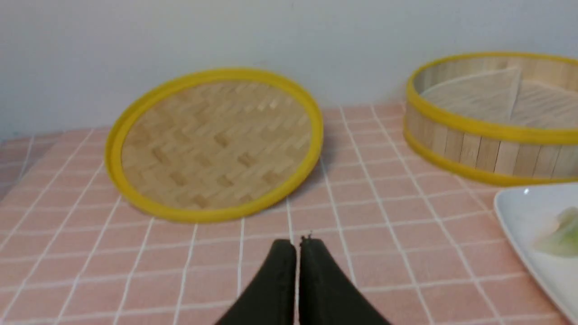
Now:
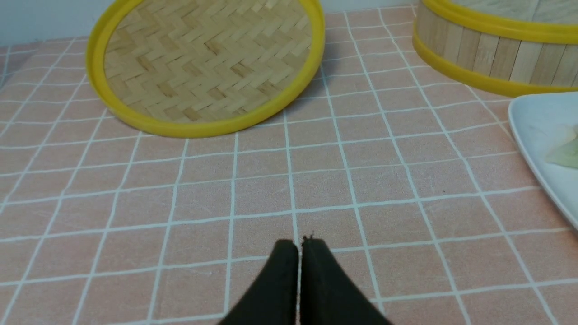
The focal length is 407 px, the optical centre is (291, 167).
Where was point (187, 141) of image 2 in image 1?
[196, 226]
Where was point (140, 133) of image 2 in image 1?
[152, 219]
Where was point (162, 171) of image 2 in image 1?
[172, 256]
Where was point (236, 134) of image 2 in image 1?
[243, 220]
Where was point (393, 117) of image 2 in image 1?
[388, 204]
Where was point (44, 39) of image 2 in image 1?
[65, 130]
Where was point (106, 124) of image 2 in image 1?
[121, 210]
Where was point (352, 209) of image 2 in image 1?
hidden
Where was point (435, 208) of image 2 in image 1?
[432, 293]
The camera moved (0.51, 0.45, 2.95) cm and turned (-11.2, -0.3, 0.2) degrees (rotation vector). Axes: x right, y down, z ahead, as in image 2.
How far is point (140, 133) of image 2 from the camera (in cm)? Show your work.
Same point in image 1: (152, 219)
Lens distortion: small
With the camera's turn undone = (152, 219) rotated by (11.2, 0.3, -0.2) degrees = (155, 140)
Disparity in x = 155 − 140 = 15 px
Pixels from centre = 155 − 291 = -136 px
Depth = (focal length × move right − pixels from centre × move ahead) / disparity = (407 × 0.51 − (-136) × 2.95) / 15 = (207.57 − (-401.2)) / 15 = 608.77 / 15 = 40.6 cm
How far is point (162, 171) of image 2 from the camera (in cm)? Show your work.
Same point in image 1: (172, 256)
Lens distortion: small
With the camera's turn undone = (172, 256) rotated by (11.2, 0.3, -0.2) degrees = (177, 175)
Disparity in x = 177 − 162 = 15 px
Pixels from centre = 177 − 291 = -114 px
Depth = (focal length × move right − pixels from centre × move ahead) / disparity = (407 × 0.51 − (-114) × 2.95) / 15 = (207.57 − (-336.3)) / 15 = 543.87 / 15 = 36.3 cm
